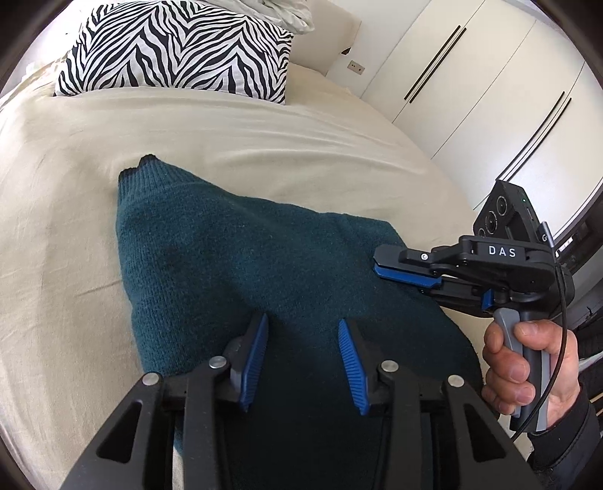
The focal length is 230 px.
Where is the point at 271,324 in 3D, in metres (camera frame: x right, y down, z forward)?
(-0.017, 0.034, 0.120)

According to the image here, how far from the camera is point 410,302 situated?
16.4cm

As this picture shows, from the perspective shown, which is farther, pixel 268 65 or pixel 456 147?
pixel 456 147

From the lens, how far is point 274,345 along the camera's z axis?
4.53 inches

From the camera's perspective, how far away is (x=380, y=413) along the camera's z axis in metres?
0.062

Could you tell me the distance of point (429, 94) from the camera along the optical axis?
4.095 feet

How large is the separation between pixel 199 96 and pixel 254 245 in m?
0.374

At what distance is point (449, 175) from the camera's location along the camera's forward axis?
4.357 feet

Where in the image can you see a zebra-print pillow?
(181,45)

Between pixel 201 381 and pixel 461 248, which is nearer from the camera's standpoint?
pixel 201 381

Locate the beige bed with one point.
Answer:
(57, 234)

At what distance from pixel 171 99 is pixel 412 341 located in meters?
0.462

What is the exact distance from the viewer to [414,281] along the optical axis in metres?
0.163

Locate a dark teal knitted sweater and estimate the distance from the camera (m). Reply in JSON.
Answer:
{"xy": [245, 264], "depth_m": 0.130}

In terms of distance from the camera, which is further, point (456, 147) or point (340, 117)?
point (456, 147)

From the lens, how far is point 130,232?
105 millimetres

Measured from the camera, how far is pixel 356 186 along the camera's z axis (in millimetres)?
312

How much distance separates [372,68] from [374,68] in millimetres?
22

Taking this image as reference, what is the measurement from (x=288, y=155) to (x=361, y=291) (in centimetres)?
21.4

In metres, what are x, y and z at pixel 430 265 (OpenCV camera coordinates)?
(0.095, 0.004, 0.152)
